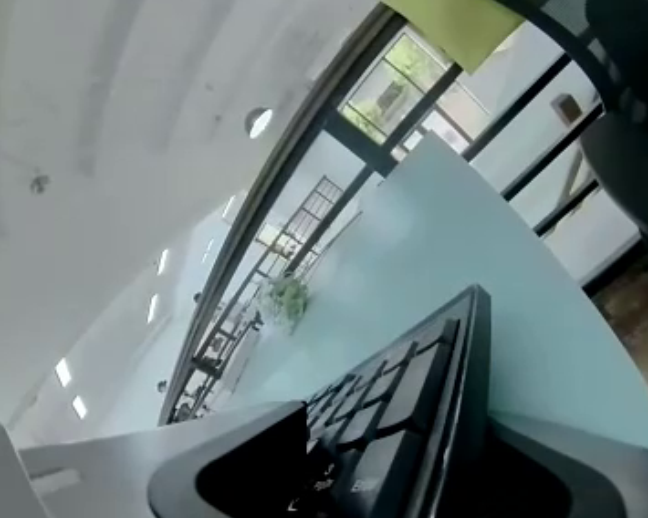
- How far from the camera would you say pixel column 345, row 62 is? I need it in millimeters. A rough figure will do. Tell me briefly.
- About 597 millimeters.
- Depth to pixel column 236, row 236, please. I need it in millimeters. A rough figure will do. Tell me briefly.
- I'd estimate 923 millimeters.
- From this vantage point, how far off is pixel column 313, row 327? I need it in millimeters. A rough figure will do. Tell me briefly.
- Around 410 millimeters.
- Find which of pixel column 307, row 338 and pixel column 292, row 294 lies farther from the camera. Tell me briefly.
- I think pixel column 292, row 294.
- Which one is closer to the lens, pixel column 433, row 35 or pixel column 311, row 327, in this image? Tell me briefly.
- Pixel column 311, row 327, it seems.
